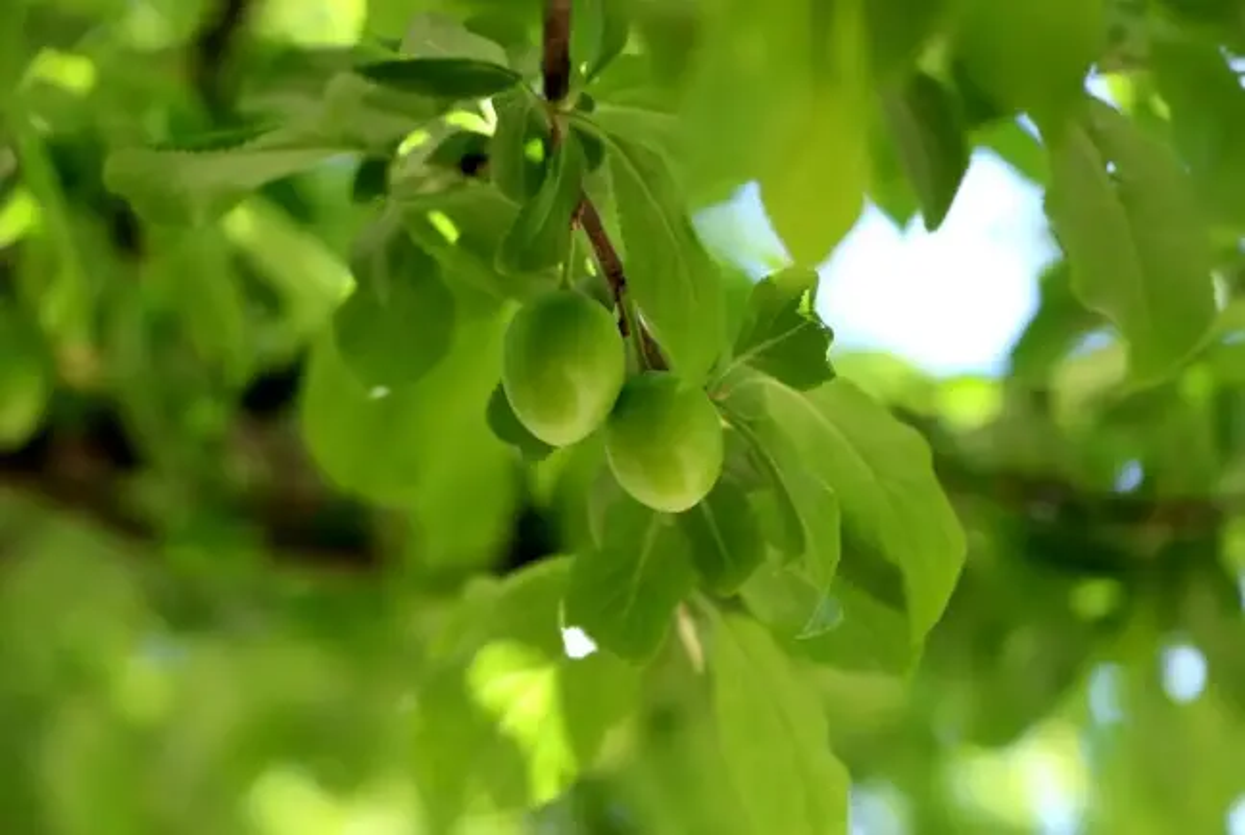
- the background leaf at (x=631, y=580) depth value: 395 millimeters
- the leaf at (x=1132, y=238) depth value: 411 millimeters
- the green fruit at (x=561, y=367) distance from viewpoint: 364 millimeters
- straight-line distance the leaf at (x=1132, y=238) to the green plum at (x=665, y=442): 103 millimeters
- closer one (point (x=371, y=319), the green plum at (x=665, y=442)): The green plum at (x=665, y=442)
